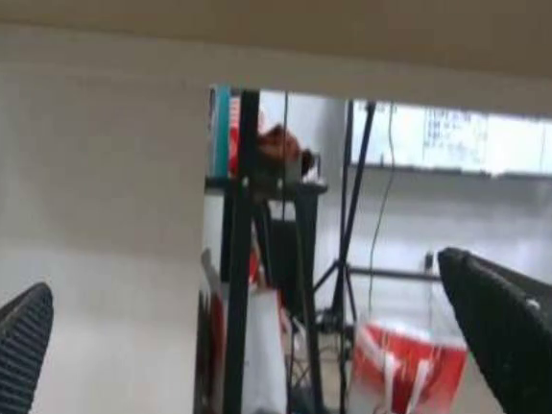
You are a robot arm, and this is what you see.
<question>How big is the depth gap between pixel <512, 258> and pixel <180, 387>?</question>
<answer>2.302 meters</answer>
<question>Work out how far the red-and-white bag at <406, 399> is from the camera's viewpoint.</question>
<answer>1.320 meters</answer>
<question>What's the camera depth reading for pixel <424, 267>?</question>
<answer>3.074 meters</answer>
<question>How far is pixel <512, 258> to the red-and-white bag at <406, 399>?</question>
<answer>2.126 meters</answer>
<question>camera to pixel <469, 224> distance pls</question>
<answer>3.111 meters</answer>
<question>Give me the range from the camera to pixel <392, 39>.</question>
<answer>0.669 meters</answer>
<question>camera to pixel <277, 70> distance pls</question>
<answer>0.737 meters</answer>
